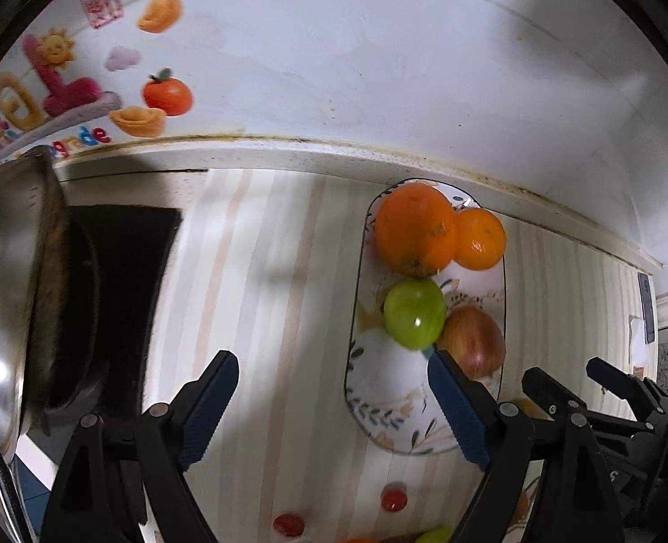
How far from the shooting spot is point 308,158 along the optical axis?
275mm

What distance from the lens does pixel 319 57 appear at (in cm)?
16.6

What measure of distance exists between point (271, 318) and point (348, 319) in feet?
0.236

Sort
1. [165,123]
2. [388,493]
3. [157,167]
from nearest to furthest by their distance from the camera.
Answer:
[388,493] < [165,123] < [157,167]

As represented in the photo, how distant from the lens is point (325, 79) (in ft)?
0.613

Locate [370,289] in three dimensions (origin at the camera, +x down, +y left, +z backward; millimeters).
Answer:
(16, -33, -247)

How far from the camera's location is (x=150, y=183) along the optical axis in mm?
288

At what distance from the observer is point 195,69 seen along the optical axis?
0.170 m

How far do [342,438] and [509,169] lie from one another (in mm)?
331

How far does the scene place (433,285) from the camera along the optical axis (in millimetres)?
216

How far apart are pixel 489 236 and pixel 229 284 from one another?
10.07 inches

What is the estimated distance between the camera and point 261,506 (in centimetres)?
19.5

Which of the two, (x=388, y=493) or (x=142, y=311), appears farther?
(x=142, y=311)

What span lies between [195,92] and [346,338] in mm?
279

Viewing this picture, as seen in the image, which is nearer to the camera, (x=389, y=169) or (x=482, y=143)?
(x=482, y=143)

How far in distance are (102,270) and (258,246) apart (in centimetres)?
20.8

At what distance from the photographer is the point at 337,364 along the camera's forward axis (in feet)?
0.801

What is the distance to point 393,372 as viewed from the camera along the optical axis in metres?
0.239

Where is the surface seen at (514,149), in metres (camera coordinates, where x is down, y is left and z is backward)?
(-0.126, -0.184, -0.218)

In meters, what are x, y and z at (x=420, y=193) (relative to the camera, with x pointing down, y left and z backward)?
(-0.063, -0.070, -0.209)

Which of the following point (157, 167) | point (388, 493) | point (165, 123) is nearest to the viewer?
point (388, 493)

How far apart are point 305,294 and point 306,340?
0.143 ft
